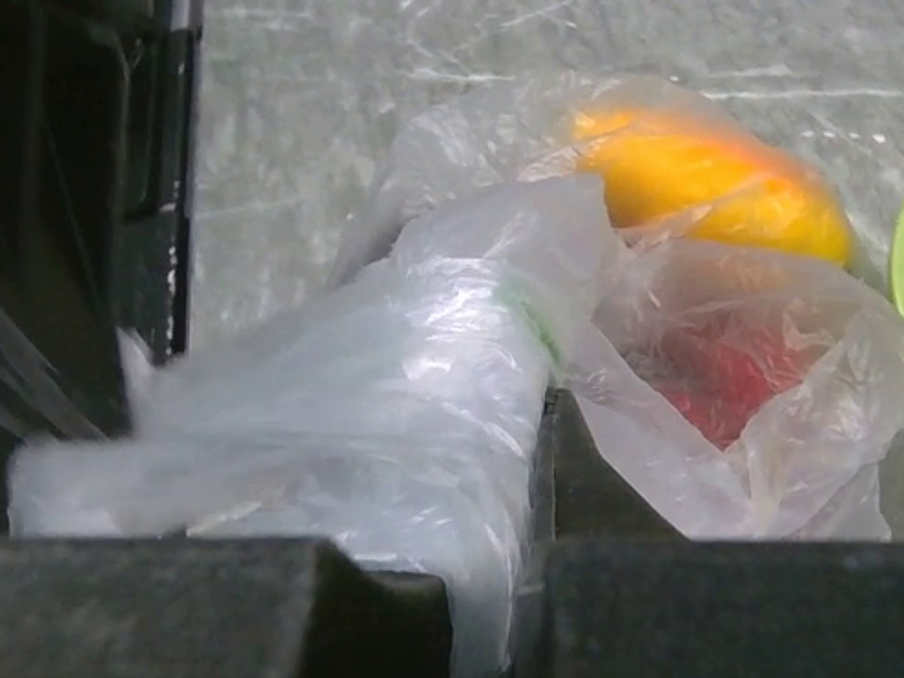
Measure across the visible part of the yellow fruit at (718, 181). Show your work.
True size ≈ 9.3 cm
Edge pixels: (580, 158), (837, 202)
Size in pixels = √((837 − 580)² + (202 − 158)²) = 261 px
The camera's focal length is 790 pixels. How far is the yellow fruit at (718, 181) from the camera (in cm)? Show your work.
Depth = focal length × true size / size in pixels = 790 × 9.3 / 261 = 28.1 cm
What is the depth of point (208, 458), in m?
0.135
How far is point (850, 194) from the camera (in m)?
0.333
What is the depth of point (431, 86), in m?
0.393
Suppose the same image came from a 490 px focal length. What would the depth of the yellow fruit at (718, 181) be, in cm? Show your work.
Depth = focal length × true size / size in pixels = 490 × 9.3 / 261 = 17.5 cm
